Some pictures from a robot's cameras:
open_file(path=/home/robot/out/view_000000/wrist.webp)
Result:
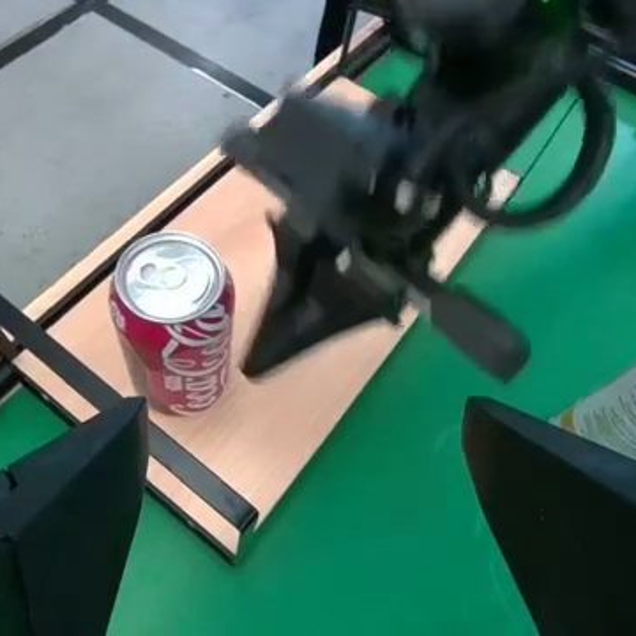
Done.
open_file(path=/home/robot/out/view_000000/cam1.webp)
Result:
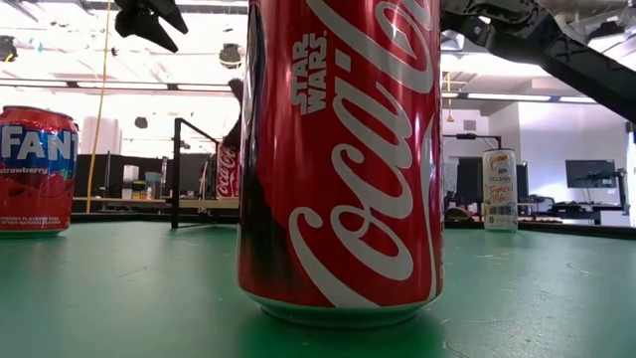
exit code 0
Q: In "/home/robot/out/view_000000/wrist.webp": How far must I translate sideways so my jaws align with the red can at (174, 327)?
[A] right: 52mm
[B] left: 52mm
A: [B] left: 52mm
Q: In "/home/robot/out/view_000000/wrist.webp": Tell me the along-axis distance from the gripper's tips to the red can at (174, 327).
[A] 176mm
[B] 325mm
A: [A] 176mm
